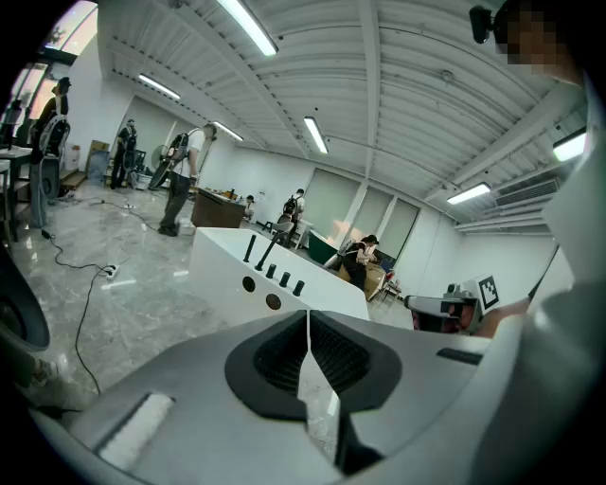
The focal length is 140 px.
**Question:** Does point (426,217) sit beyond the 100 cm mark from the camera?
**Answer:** Yes

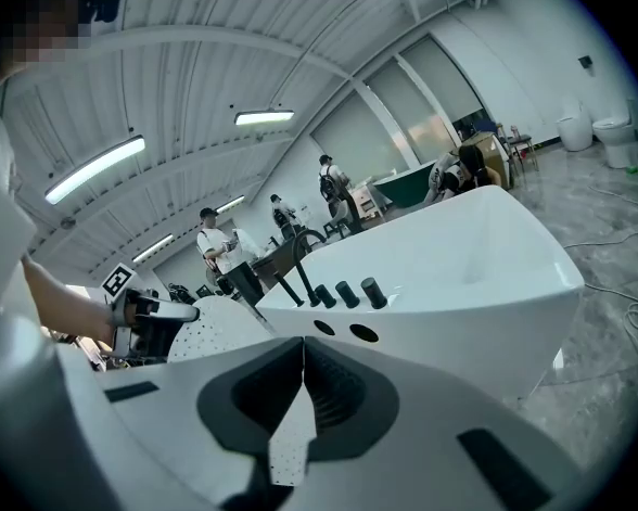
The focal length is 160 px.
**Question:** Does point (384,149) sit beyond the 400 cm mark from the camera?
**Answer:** No

